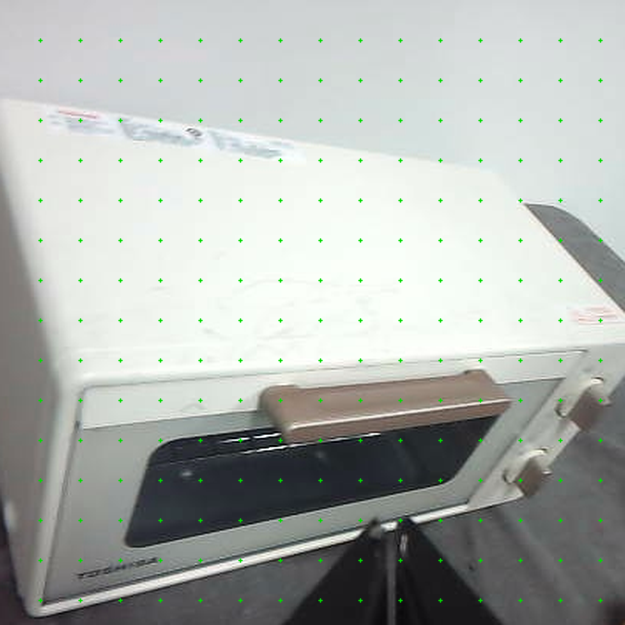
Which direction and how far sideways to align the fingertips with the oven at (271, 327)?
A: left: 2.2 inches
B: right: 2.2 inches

A: left: 2.2 inches

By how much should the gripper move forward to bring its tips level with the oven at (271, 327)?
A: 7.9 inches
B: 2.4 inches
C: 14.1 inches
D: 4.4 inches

A: 7.9 inches

